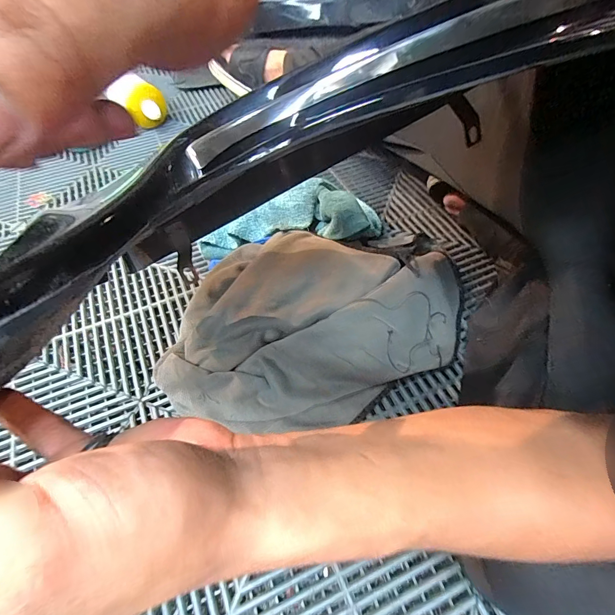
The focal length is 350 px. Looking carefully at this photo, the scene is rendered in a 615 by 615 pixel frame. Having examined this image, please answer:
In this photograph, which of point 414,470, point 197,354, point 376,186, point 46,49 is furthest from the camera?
point 376,186

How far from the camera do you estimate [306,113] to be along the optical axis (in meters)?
0.256

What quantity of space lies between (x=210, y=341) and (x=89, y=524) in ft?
1.106

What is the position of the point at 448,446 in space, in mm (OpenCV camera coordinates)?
(69, 68, 168)

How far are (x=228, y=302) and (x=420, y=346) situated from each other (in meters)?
0.236

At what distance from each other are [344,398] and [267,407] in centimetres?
8.9

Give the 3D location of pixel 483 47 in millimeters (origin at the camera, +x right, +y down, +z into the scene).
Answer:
(125, -183, 263)

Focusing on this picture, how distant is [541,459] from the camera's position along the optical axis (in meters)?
0.177

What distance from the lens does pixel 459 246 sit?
1.834 feet

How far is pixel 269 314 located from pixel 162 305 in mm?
192

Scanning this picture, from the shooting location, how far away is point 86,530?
0.075 m

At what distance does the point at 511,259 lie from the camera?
474mm

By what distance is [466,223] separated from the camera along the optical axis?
0.532 m

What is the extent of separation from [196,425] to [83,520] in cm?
6.6

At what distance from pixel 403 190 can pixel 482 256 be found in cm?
19.7

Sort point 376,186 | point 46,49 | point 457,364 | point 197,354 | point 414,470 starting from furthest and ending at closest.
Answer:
1. point 376,186
2. point 457,364
3. point 197,354
4. point 414,470
5. point 46,49

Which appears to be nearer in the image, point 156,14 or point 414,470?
point 156,14

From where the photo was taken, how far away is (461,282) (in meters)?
0.511

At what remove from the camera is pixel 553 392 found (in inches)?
11.58

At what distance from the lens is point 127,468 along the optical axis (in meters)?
0.089

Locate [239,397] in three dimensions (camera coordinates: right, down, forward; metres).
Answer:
(-0.074, 0.099, 0.380)

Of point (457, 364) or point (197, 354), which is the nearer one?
point (197, 354)

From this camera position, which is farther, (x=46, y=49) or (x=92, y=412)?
(x=92, y=412)
